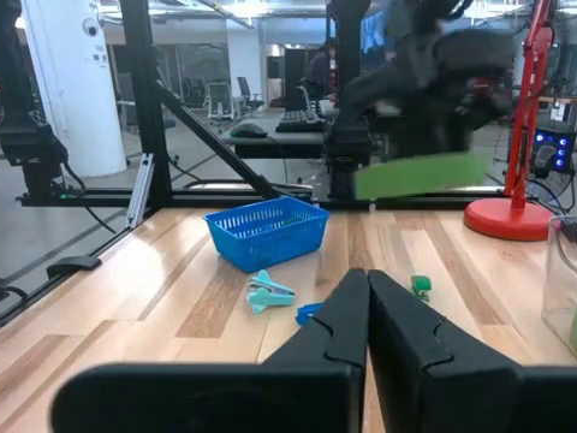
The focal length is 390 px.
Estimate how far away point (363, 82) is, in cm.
35.6
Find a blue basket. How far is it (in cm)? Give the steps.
Position in the image: (266, 232)
Edges: (215, 247), (326, 220)
Size in pixels = √((326 - 215)² + (247 - 220)²) = 114 px
True size ≈ 15.8 cm
Distance from the camera = focal length · true size / size in pixels = 390 · 15.8 / 114 = 54.1 cm
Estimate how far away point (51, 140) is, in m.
0.740
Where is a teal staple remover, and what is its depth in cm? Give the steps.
Position in the image: (269, 294)
Edges: (247, 295), (283, 285)
Size in pixels = √((283 - 247)² + (295 - 285)²) = 37 px
True size ≈ 4.3 cm
Distance from the camera = focal length · true size / size in pixels = 390 · 4.3 / 37 = 45.3 cm
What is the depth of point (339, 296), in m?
0.087
